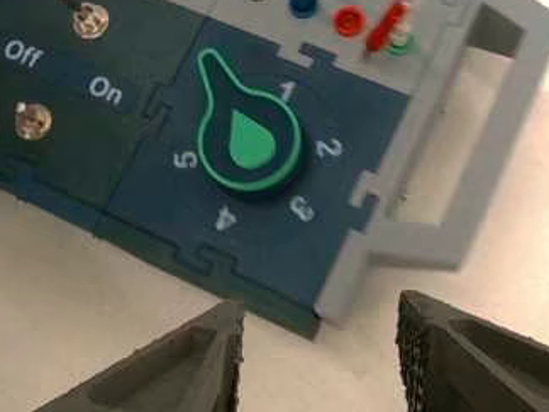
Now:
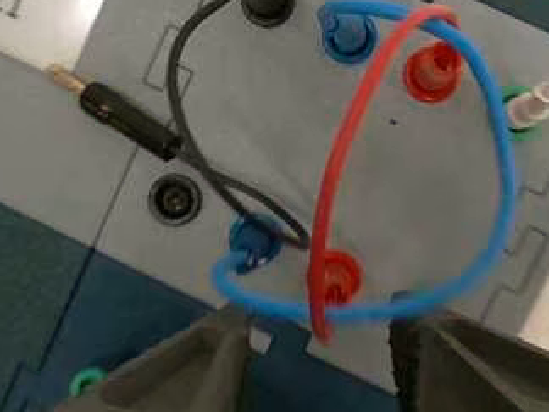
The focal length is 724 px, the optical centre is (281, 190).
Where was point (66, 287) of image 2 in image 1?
[189, 39]
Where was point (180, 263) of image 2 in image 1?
[259, 21]
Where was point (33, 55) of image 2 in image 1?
out of view
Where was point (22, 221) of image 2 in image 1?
[166, 4]
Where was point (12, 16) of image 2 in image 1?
out of view
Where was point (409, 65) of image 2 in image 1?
out of view
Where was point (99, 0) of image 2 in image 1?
out of view
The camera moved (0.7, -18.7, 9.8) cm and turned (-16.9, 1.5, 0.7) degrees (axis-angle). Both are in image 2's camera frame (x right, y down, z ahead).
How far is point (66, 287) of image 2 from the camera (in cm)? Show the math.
In image 1: (189, 39)
Lens distortion: small
With the camera's turn undone = (189, 39) rotated by (16.9, -1.5, -0.7) degrees = (154, -206)
Shift in y = -206 - 287 = -493 px
Pixels from centre = -206 - 190 = -396 px
Depth = (focal length * move down - pixels from centre * move ahead) / shift = (724 * (-18.7) - (-396) * 9.8) / (-493) = (-13538.8 - (-3880.8)) / (-493) = -9658 / (-493) = 19.6 cm
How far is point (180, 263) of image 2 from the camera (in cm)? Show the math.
In image 1: (259, 21)
Lens distortion: small
With the camera's turn undone = (259, 21) rotated by (16.9, -1.5, -0.7) degrees = (232, -229)
Shift in y = -229 - 263 = -492 px
Pixels from centre = -229 - 190 = -419 px
Depth = (focal length * move down - pixels from centre * move ahead) / shift = (724 * (-18.7) - (-419) * 9.8) / (-492) = (-13538.8 - (-4106.2)) / (-492) = -9432.6 / (-492) = 19.2 cm
